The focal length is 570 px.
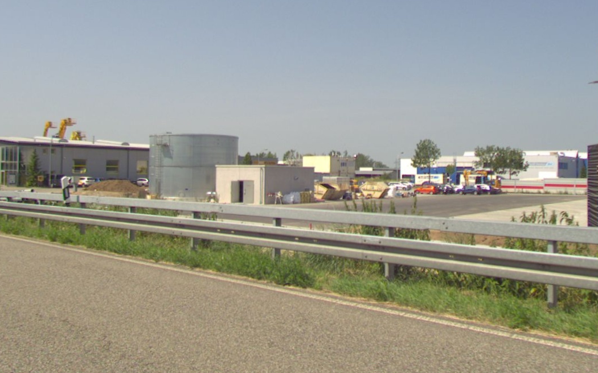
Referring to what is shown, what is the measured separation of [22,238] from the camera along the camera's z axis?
12.5 meters

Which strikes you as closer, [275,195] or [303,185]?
[275,195]

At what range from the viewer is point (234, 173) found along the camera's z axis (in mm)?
60410

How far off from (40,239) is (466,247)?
8.84 meters

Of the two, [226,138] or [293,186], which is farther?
[226,138]

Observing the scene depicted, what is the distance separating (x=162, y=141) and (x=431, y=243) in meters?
58.9

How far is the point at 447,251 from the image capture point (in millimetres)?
13288

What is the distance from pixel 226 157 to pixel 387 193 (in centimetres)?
2312

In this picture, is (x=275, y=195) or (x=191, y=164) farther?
(x=191, y=164)

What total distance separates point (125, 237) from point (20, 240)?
7.21ft

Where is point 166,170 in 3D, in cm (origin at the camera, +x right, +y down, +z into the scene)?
(-1507, -187, 6472)

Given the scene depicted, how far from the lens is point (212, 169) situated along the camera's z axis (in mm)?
65350

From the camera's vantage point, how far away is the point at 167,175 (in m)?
64.8

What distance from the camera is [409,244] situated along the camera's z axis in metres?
8.85

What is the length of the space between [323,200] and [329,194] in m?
1.13

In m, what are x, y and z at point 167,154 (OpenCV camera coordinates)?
(-15.08, -3.64, 65.07)

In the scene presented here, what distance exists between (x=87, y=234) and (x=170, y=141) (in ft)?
175

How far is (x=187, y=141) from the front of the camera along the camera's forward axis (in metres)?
64.4

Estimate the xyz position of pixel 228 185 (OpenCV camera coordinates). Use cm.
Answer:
(-757, -20, 6106)

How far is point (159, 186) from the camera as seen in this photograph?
215 feet

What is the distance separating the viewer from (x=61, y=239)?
11125 millimetres
